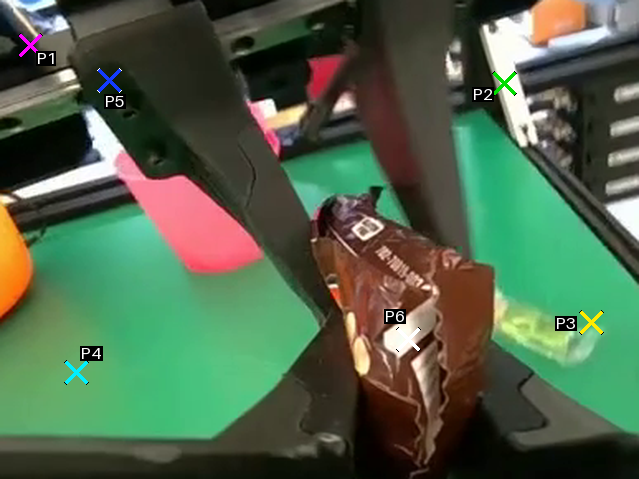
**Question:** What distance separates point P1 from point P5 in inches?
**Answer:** 1.3 inches.

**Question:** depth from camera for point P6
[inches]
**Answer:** 2.7 inches.

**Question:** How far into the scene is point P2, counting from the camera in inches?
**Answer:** 22.5 inches.

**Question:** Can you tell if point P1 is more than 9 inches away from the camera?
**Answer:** No.

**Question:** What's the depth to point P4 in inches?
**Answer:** 17.3 inches.

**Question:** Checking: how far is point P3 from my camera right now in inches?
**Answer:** 13.7 inches.

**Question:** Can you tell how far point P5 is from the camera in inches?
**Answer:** 4.4 inches.

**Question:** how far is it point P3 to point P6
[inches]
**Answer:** 12.9 inches.

